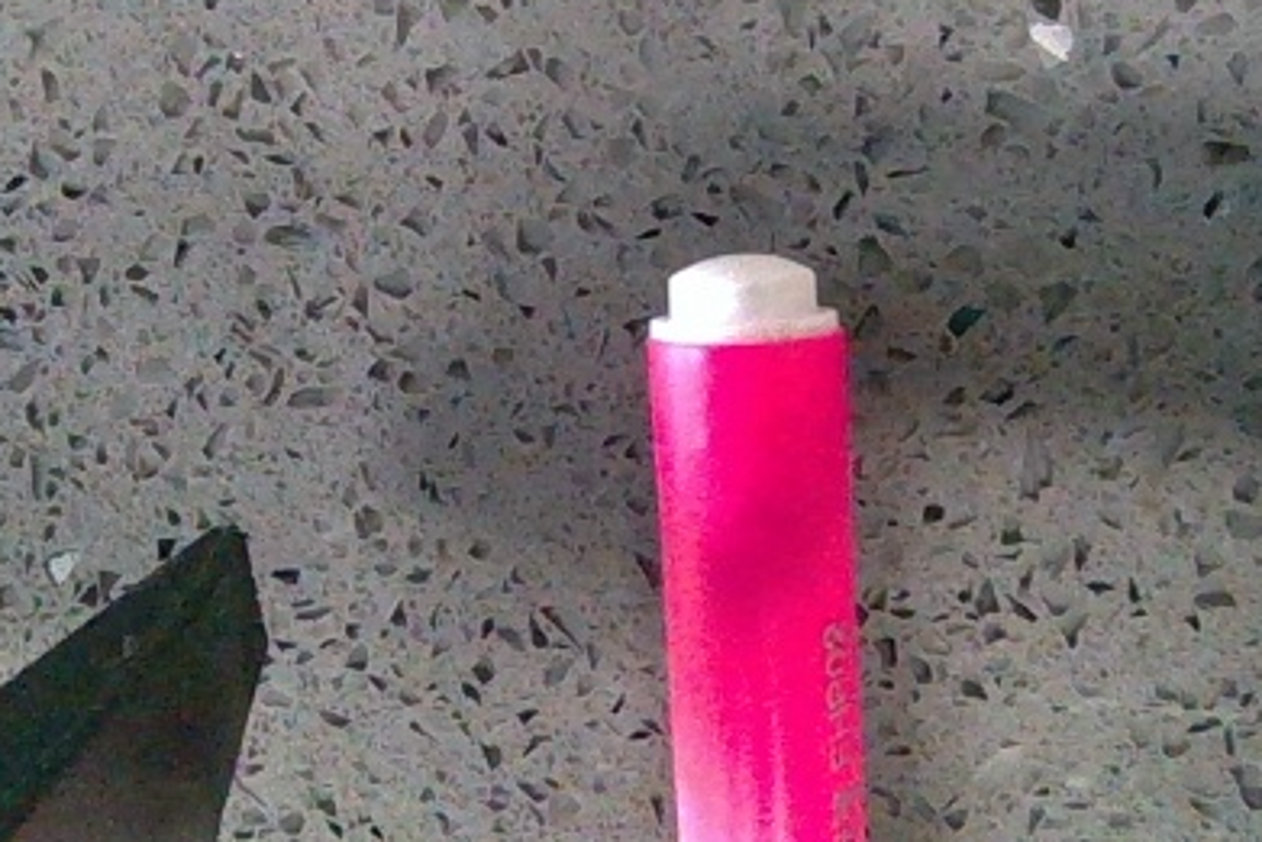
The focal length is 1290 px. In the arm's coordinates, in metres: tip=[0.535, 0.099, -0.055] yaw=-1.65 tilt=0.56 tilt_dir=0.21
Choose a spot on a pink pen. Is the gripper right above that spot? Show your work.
Pink pen: pixel (763, 656)
Going straight down, the gripper lands at: (757, 571)
Gap right in the image ~ 0.000 m
Gap up in the image ~ -0.006 m
Image right, in the arm's axes = (cos(yaw), sin(yaw)) = (cos(-1.65), sin(-1.65)) = (-0.079, -0.997)
Image up, in the arm's axes = (-sin(yaw), cos(yaw)) = (0.997, -0.079)
Move = gap right * image right + gap up * image up = 0.000 * (-0.079, -0.997) + (-0.006) * (0.997, -0.079) = (-0.006, 0.000) m
Target = tip + move = (0.535, 0.099) + (-0.006, 0.000) = (0.529, 0.099) m
Distance to move = sqrt((-0.006)**2 + 0.000**2) = 0.006 m
Lined up (within 0.02 m)? 0.006 < 0.02, so yes
